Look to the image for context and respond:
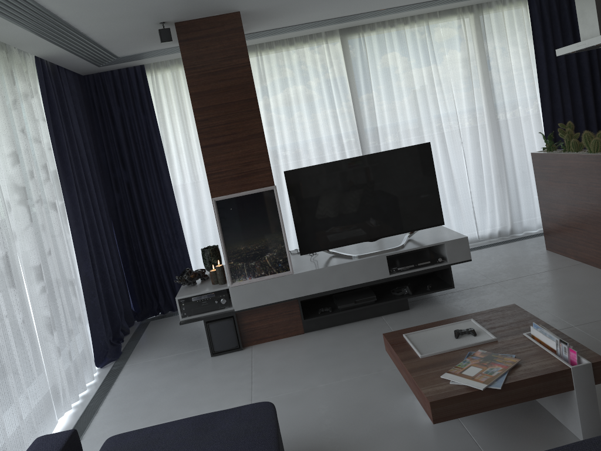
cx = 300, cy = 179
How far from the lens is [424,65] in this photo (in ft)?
18.3

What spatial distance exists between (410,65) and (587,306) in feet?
9.69

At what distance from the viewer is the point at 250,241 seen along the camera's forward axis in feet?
13.1

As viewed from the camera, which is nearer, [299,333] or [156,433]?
[156,433]

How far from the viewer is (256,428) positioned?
90.9 inches

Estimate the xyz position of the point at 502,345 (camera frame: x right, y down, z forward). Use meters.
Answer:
(1.00, 0.82, 2.55)

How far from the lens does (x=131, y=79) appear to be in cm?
524

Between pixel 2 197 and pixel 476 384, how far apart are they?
2.87 meters

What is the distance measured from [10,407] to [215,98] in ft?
7.73

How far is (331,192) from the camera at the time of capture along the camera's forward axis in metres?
4.22

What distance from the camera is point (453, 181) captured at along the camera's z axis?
18.5 ft

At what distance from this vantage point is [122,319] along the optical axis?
489cm

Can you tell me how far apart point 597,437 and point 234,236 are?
2708 mm

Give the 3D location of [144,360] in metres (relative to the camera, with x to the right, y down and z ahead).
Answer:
(-1.27, 1.47, 4.23)

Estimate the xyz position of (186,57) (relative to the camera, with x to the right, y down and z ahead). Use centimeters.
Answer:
(-85, -91, 390)

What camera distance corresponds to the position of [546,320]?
3.51 metres

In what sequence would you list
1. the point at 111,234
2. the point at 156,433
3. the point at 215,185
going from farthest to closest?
the point at 111,234
the point at 215,185
the point at 156,433

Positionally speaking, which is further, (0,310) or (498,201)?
(498,201)

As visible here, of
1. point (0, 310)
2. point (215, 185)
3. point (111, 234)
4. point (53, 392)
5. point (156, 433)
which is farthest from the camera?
point (111, 234)

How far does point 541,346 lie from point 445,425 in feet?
2.01

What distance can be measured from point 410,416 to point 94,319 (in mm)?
2775

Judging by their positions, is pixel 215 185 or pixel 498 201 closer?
pixel 215 185

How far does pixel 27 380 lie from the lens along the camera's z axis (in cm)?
309
